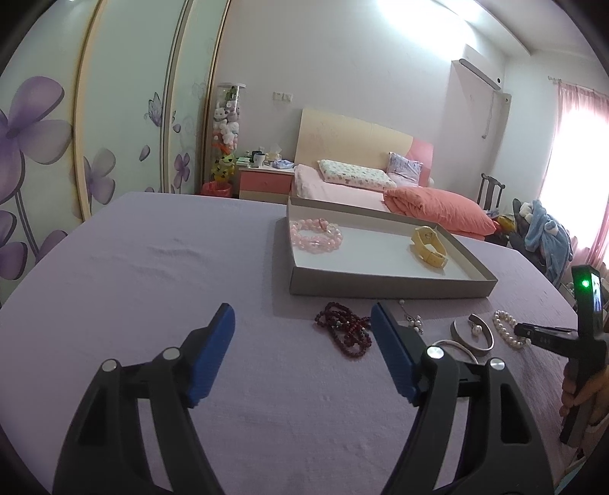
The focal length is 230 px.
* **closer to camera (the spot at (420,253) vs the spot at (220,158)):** spot at (420,253)
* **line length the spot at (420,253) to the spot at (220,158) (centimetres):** 196.7
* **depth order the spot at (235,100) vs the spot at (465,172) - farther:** spot at (465,172)
